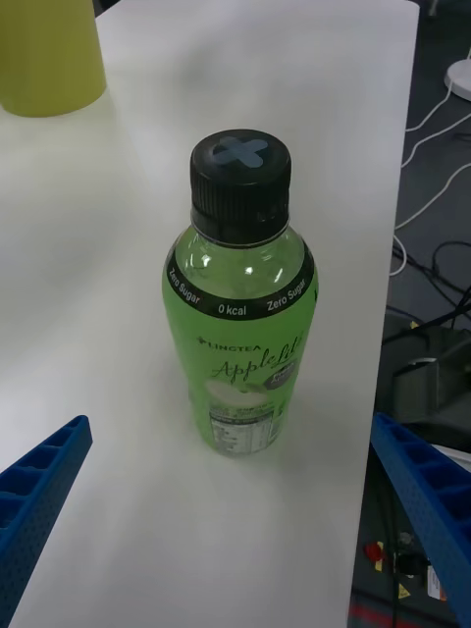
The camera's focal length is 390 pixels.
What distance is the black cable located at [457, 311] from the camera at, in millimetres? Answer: 952
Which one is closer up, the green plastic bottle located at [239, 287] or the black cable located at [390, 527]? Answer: green plastic bottle
